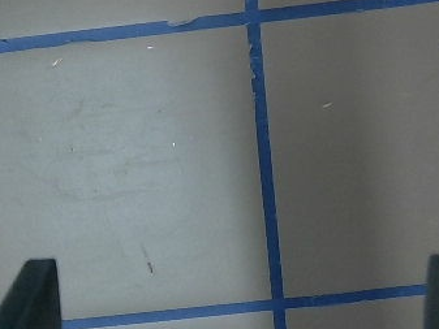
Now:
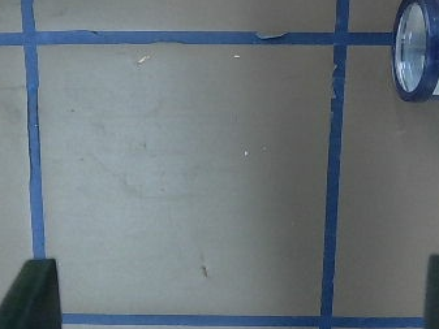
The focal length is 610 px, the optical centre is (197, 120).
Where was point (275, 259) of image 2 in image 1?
[219, 247]
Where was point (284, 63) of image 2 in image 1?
[199, 49]
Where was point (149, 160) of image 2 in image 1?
[77, 162]
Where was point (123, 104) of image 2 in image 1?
[43, 110]
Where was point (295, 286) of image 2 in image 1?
[242, 272]
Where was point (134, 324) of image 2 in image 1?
[88, 327]
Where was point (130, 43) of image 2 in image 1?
[42, 47]
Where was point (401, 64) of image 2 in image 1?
moved
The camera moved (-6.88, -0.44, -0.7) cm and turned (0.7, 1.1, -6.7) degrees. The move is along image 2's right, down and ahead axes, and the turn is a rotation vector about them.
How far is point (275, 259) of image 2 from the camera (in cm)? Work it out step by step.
Same point in image 1: (219, 247)
Lens distortion: small
Corrected for the turn = (219, 247) rotated by (-0.7, -1.1, 6.7) degrees = (192, 256)
Shift in x = 192 - 275 = -83 px
Pixels from centre = 192 - 197 = -5 px
Depth = (focal length * move right - pixels from centre * move ahead) / shift = (610 * (-6.88) - (-5) * (-0.7)) / (-83) = (-4196.8 - 3.5) / (-83) = -4200.3 / (-83) = 50.6 cm
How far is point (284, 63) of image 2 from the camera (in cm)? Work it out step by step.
Same point in image 1: (199, 49)
Lens distortion: small
Corrected for the turn = (199, 49) rotated by (-0.7, -1.1, 6.7) degrees = (195, 57)
Shift in x = 195 - 284 = -89 px
Pixels from centre = 195 - 197 = -2 px
Depth = (focal length * move right - pixels from centre * move ahead) / shift = (610 * (-6.88) - (-2) * (-0.7)) / (-89) = (-4196.8 - 1.4) / (-89) = -4198.2 / (-89) = 47.2 cm
